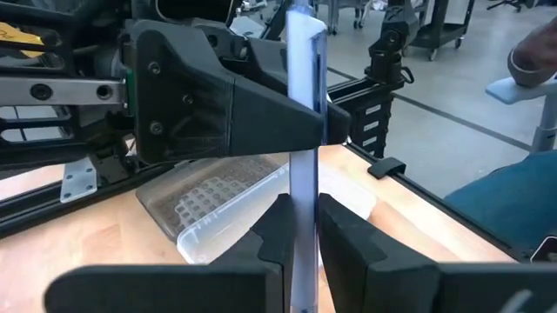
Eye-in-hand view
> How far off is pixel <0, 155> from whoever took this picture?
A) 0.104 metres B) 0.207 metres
A) 0.104 metres
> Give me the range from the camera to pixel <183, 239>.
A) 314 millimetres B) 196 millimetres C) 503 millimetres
A) 314 millimetres
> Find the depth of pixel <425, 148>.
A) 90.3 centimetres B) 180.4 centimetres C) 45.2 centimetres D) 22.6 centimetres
B) 180.4 centimetres
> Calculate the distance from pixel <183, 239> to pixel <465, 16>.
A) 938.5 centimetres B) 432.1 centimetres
B) 432.1 centimetres
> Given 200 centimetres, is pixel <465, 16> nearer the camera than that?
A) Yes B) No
B) No
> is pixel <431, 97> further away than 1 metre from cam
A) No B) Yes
B) Yes
